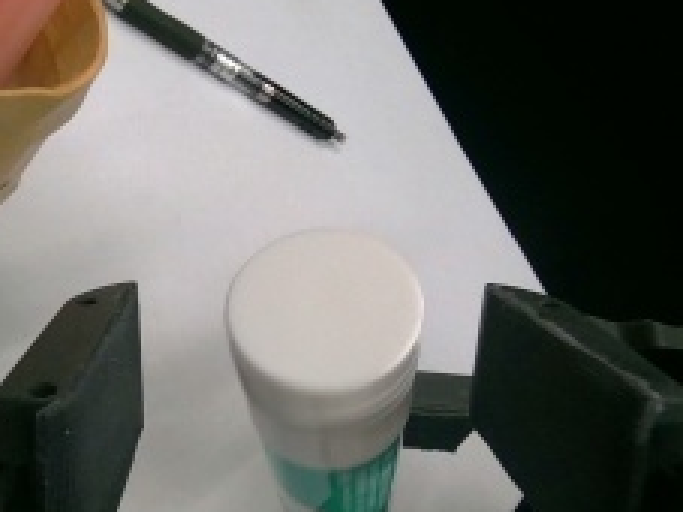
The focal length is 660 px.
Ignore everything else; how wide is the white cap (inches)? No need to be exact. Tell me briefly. About 1 in, judging by the image.
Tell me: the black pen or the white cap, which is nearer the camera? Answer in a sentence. The white cap is closer.
